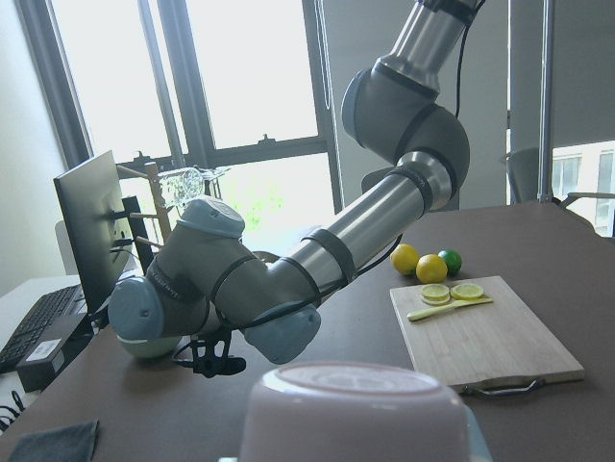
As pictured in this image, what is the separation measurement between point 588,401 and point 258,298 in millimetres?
479

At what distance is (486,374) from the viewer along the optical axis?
0.671 m

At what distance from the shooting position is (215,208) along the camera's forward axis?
52.4cm

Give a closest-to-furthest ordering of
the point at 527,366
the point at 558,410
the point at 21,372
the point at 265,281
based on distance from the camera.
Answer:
the point at 265,281
the point at 558,410
the point at 527,366
the point at 21,372

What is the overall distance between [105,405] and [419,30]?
0.775 m

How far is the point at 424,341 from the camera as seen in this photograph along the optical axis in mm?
776

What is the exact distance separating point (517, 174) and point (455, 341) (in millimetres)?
1353

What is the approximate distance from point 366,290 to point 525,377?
1.363 ft

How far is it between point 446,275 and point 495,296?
0.156m

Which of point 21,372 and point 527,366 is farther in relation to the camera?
point 21,372

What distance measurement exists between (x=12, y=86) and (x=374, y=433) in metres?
2.962

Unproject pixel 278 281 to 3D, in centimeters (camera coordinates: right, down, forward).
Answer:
(-3.4, 5.5, 51.1)

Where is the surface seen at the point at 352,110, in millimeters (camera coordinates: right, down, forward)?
(66, -183, 664)

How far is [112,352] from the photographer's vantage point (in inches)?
36.40

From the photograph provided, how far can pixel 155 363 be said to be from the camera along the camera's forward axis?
33.98 inches

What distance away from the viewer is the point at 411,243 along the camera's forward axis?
1.245 metres

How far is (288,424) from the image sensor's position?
0.116 meters

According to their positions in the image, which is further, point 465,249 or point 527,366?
point 465,249

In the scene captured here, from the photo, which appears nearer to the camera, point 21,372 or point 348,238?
point 348,238

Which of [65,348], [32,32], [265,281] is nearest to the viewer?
[265,281]

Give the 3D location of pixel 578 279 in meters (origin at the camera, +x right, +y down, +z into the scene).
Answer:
(0.562, 0.095, 0.925)

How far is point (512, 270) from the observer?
1.004 m

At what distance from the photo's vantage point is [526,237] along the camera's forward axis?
116.6 centimetres
